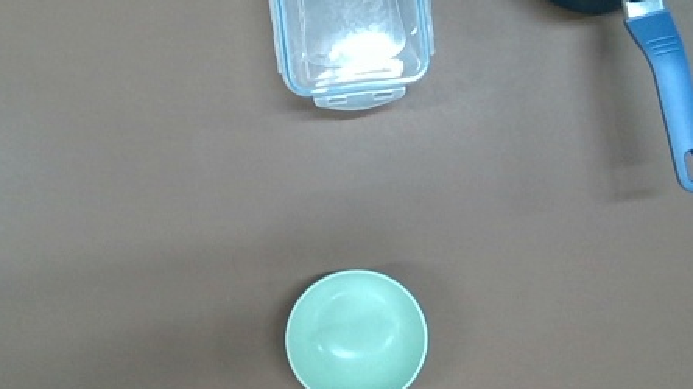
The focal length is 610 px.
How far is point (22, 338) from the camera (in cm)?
62.6
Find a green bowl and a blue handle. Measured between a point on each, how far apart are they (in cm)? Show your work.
Green bowl: at (357, 332), depth ≈ 61.9 cm
Blue handle: at (654, 31), depth ≈ 53.4 cm
Difference in the image plane ≈ 38.8 cm
Depth difference = 61.9 − 53.4 = 8.5 cm
Distance = √(difference in the image plane² + depth difference²) = √(38.8² + 8.5²) = 39.7 cm
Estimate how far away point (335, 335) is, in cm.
62.0
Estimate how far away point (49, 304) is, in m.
0.623
